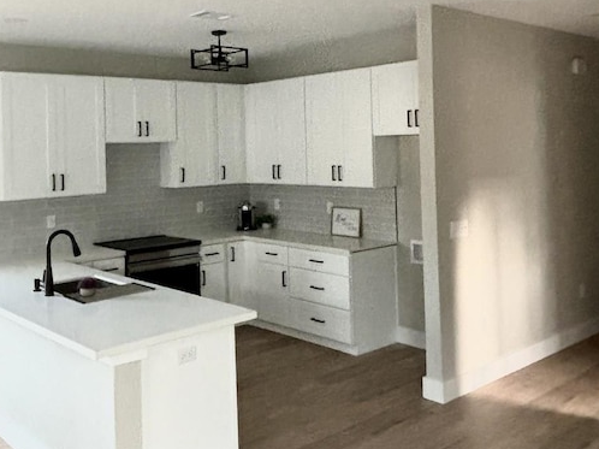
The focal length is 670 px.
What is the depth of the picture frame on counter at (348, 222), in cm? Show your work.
Edge pixels: (346, 207), (346, 238)
True size ≈ 27.6 cm
Size in pixels = 238 - 207 = 31 px
Distance = focal length · true size / size in pixels = 670 · 27.6 / 31 = 596.5 cm
